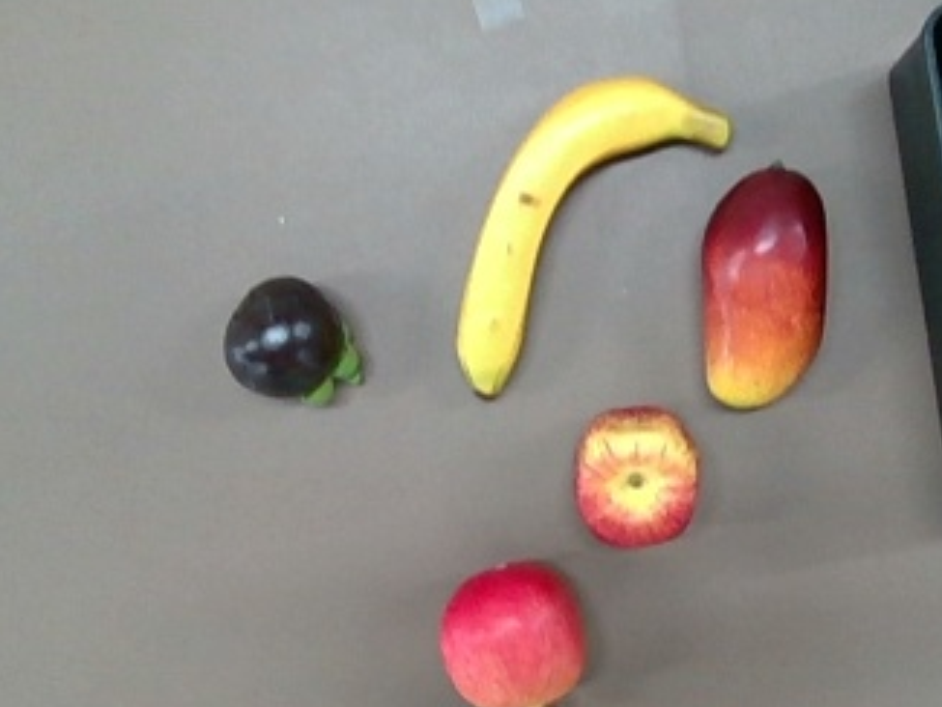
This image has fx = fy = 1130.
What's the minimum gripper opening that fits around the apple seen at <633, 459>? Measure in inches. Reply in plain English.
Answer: A gripper closing on the apple seen at <633, 459> needs an opening of about 2.4 in.
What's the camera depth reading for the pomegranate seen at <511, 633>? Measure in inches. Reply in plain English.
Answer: Looking through the camera, the pomegranate seen at <511, 633> is about 22.2 in away.
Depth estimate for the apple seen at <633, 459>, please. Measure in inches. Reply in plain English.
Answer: The scene depth at the apple seen at <633, 459> is 22.1 in.
